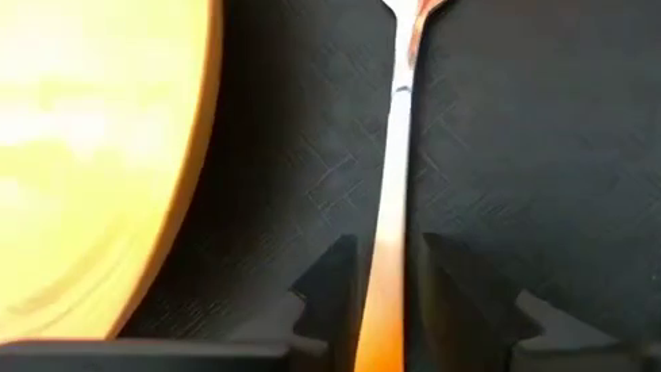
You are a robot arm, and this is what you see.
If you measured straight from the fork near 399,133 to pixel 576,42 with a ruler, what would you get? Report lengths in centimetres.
5.0
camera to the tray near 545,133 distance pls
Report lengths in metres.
0.107
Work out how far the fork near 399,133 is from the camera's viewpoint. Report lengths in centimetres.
11.3
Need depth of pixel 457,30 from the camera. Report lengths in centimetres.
11.6
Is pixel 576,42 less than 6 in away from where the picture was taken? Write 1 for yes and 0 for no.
1
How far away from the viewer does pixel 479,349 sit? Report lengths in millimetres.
68
